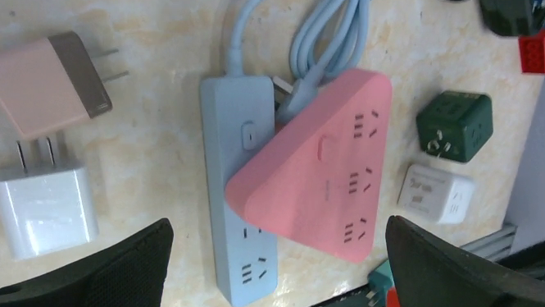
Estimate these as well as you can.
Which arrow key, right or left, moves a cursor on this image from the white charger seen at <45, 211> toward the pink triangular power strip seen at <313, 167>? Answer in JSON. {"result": "right"}
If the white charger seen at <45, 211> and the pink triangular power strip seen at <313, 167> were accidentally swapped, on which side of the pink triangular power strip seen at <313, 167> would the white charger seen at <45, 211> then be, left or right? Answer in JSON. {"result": "right"}
